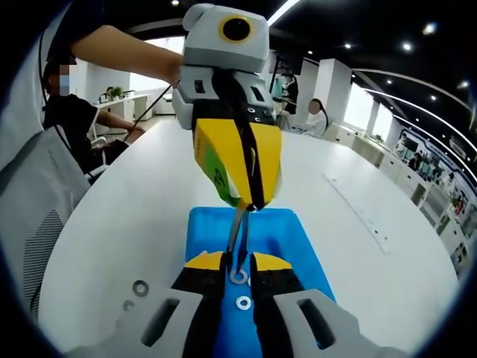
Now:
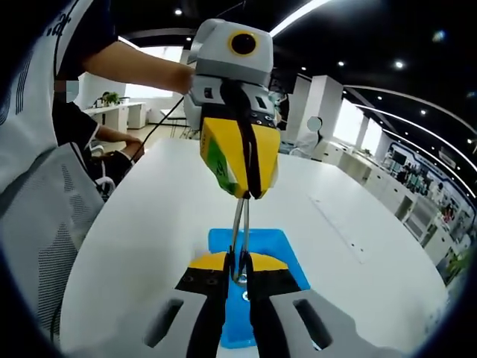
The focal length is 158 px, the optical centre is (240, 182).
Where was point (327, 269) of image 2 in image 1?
[351, 263]
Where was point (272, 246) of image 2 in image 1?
[282, 233]
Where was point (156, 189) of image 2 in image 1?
[147, 169]
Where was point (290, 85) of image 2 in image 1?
[297, 68]
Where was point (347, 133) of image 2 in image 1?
[358, 118]
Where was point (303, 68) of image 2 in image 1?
[310, 52]
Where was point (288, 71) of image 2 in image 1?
[294, 54]
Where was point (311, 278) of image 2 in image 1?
[332, 275]
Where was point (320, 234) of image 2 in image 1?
[341, 219]
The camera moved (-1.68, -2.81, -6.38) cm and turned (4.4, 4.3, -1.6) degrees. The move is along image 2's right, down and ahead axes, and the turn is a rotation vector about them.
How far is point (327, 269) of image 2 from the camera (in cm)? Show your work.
In image 1: (351, 263)
Lens distortion: too large to triangulate
Depth ≈ 24.3 cm
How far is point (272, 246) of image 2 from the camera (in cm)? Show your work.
In image 1: (282, 233)
Lens distortion: too large to triangulate
Depth ≈ 25.5 cm
